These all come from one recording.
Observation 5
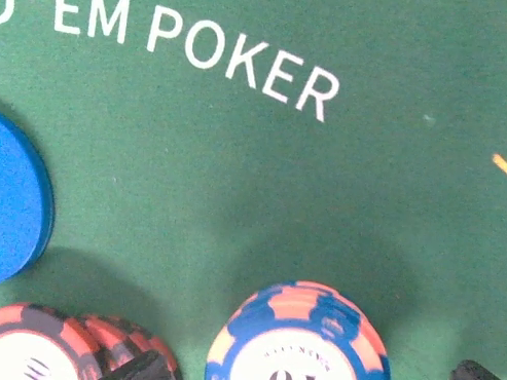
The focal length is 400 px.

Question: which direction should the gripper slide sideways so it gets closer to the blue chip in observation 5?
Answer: Left.

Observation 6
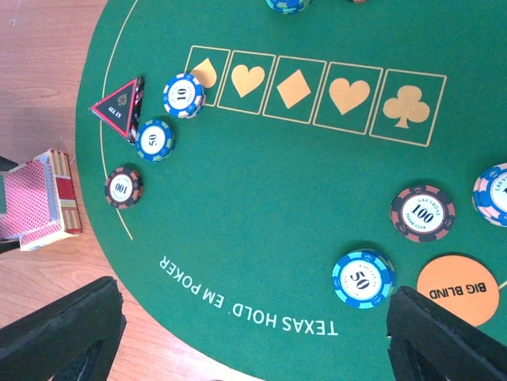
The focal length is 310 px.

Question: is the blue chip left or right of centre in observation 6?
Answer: Right.

